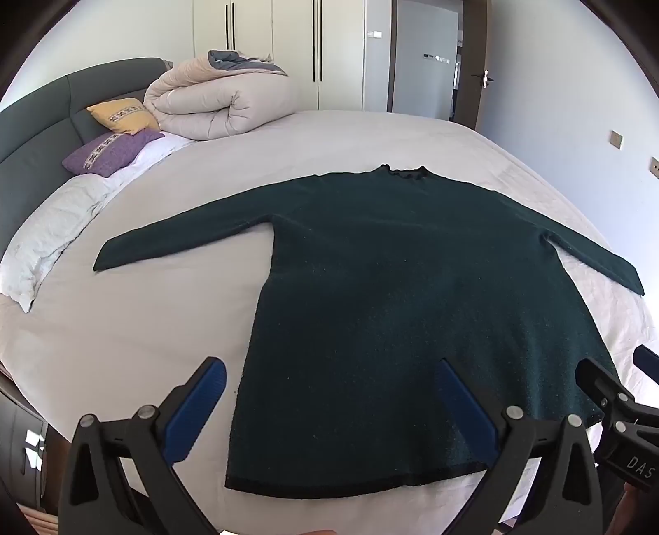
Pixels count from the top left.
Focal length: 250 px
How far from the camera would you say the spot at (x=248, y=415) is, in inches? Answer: roughly 6.3 inches
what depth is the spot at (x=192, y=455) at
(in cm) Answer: roughly 15.2 centimetres
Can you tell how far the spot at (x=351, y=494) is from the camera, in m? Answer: roughly 0.124 metres
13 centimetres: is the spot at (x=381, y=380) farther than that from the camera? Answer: yes
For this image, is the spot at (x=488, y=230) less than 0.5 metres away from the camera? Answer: yes
